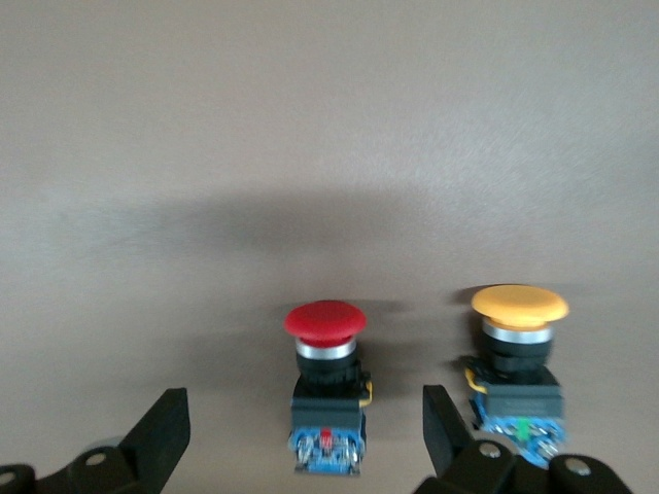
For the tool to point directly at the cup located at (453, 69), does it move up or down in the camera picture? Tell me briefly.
I can't see the cup here.

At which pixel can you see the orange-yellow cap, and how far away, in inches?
(519, 305), 6.7 inches

